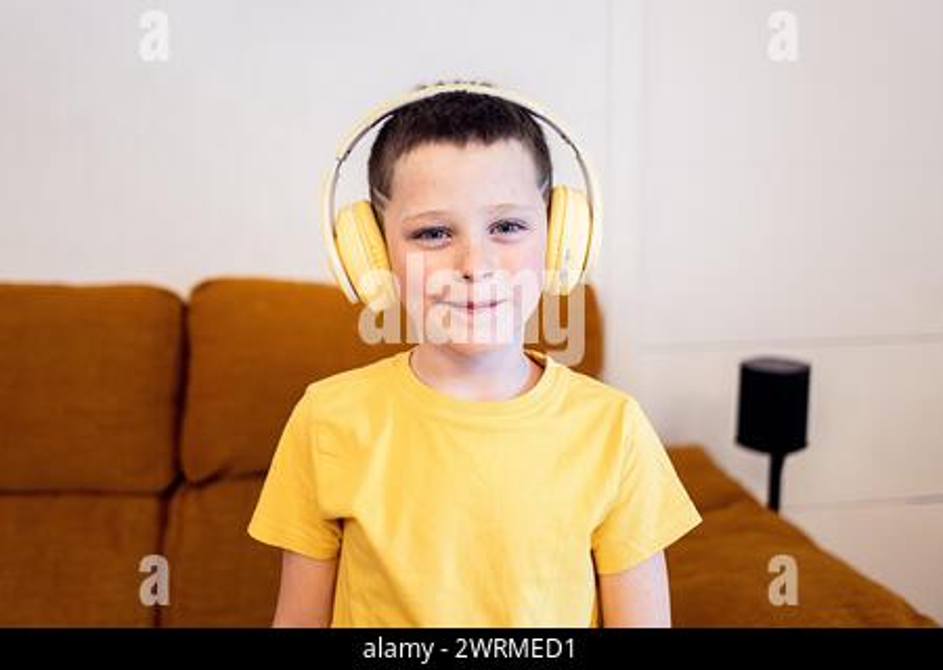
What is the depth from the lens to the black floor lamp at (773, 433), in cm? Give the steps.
Opposite edges: (777, 355), (770, 509)
Real size across the line of sight ≈ 26.3 cm
Size in the image = √((777 − 770)² + (509 − 355)²) = 154 px
Focal length ≈ 880 px
Depth = focal length × real size ÷ size in the image = 880 × 26.3 ÷ 154 = 150.3 cm
